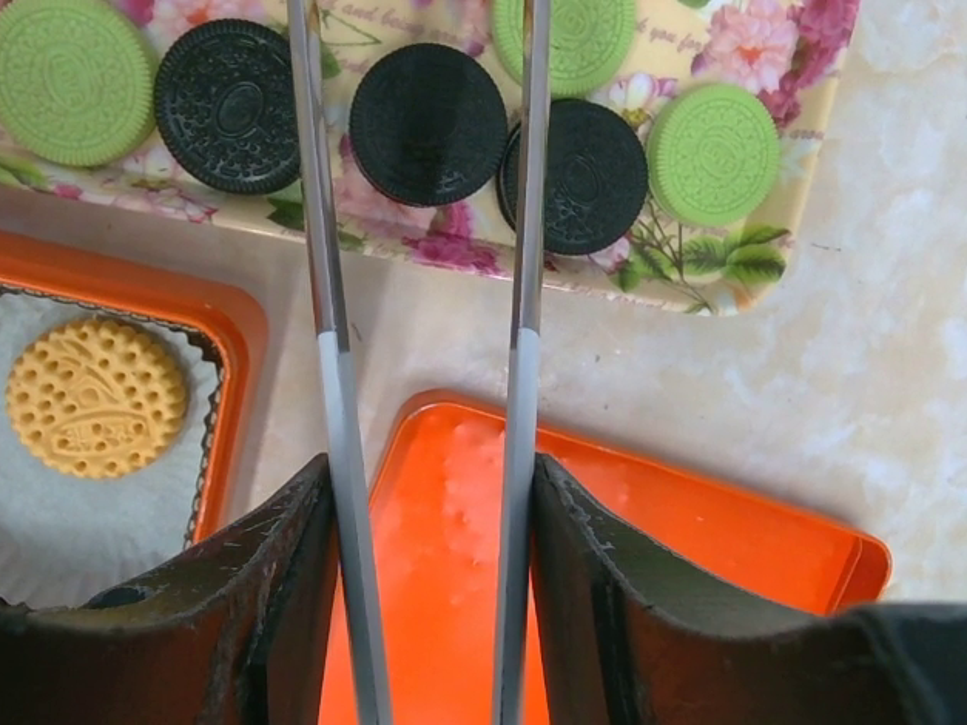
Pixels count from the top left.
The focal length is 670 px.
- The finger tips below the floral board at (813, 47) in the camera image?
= yes
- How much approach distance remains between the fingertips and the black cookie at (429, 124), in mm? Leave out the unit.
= 99
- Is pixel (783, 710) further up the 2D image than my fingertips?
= no
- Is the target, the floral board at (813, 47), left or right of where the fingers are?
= right
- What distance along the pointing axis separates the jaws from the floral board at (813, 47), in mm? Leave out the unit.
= 138
